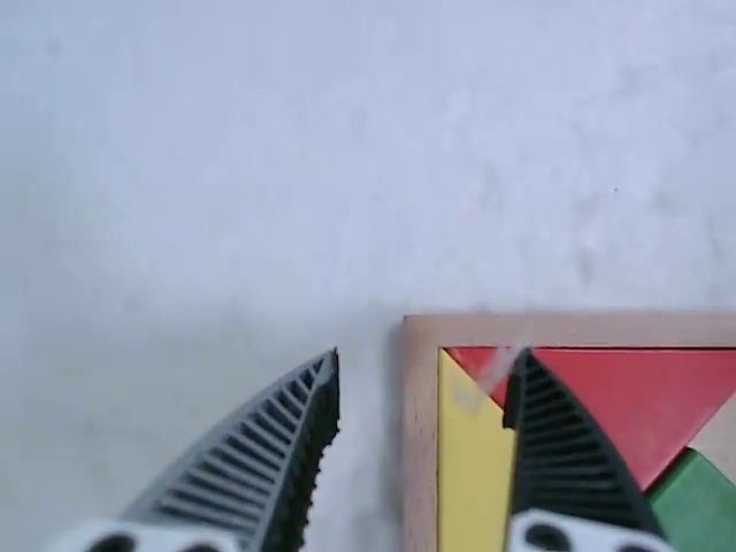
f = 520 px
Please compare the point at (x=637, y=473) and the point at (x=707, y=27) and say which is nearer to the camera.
The point at (x=637, y=473), I think.
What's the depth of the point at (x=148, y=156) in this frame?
I'd say 169 millimeters.
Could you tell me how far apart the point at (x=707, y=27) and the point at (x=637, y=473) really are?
It's about 148 millimeters.
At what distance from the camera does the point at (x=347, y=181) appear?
The camera is 168 millimeters from the point at (x=347, y=181).
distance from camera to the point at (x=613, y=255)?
It's about 164 millimeters away.
